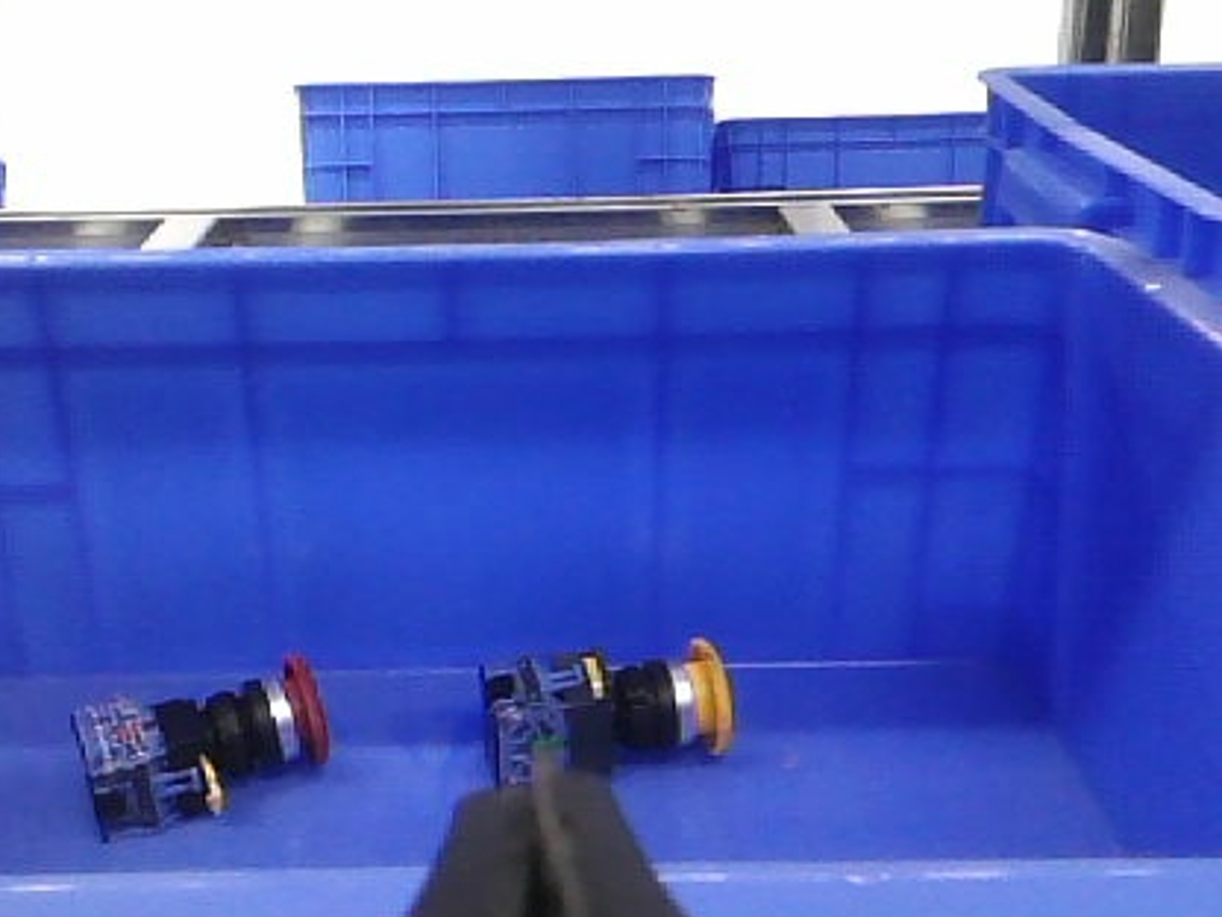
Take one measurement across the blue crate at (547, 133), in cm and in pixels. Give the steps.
True size ≈ 42.6 cm
Opposite edges: (304, 144), (713, 134)
Size in pixels = √((713 − 304)² + (144 − 134)²) = 409 px
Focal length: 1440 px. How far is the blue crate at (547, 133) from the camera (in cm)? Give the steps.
Depth = focal length × true size / size in pixels = 1440 × 42.6 / 409 = 150.0 cm
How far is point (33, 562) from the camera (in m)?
0.515
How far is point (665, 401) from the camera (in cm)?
48.9
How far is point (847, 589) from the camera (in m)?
0.518
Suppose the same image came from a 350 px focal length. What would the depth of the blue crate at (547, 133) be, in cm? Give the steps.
Depth = focal length × true size / size in pixels = 350 × 42.6 / 409 = 36.5 cm
